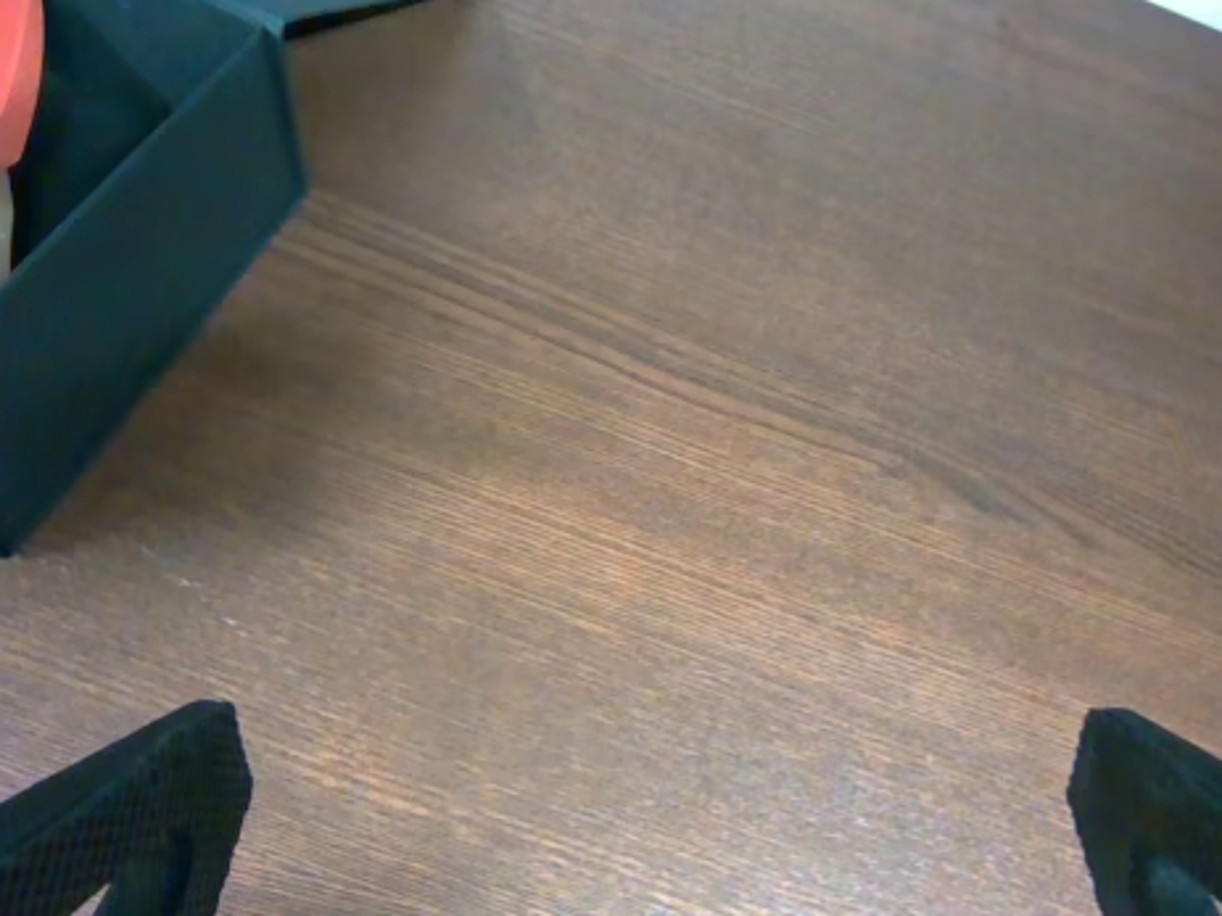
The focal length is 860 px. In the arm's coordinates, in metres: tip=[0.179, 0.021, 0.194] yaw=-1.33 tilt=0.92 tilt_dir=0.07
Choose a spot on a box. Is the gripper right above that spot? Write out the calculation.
Box: pixel (157, 178)
Going straight down, the gripper lands at: (515, 827)
Gap right in the picture: about -0.132 m
Gap up in the picture: about 0.181 m
Picture right, in the arm's axes = (cos(yaw), sin(yaw)) = (cos(-1.33), sin(-1.33)) = (0.238, -0.971)
Picture up, in the arm's axes = (-sin(yaw), cos(yaw)) = (0.971, 0.238)
Move = gap right * picture right + gap up * picture up = -0.132 * (0.238, -0.971) + 0.181 * (0.971, 0.238) = (0.144, 0.171) m
Target = tip + move = (0.179, 0.021) + (0.144, 0.171) = (0.323, 0.192) m
Distance to move = sqrt(0.144^2 + 0.171^2) = 0.224 m
Lined up (within 0.02 m)? 0.224 >= 0.02, so no
